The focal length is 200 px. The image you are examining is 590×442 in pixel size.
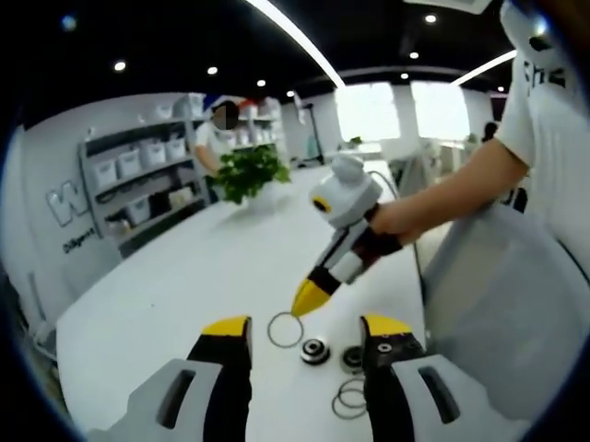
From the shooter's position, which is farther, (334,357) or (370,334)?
(334,357)

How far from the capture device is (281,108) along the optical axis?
4.75 meters

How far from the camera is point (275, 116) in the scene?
13.679 ft

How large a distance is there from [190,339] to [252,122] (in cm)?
367.4

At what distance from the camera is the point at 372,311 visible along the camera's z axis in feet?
0.93

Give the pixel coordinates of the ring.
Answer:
(284, 330)

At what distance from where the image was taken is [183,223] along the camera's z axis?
102.8cm

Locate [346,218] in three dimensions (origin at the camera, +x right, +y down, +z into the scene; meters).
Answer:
(0.054, -0.009, 0.228)

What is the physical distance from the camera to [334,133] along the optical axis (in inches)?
188.09

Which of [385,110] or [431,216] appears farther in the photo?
[385,110]

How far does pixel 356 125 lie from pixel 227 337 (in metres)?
5.37

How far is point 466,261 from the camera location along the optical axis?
21.7 centimetres

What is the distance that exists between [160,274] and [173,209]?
1794 millimetres

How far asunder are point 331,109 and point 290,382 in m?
5.57

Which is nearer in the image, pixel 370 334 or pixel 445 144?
pixel 370 334

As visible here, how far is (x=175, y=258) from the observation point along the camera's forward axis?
61.2cm

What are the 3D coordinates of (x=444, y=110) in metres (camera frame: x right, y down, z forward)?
(3.690, -2.970, 3.340)

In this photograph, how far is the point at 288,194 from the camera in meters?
1.09
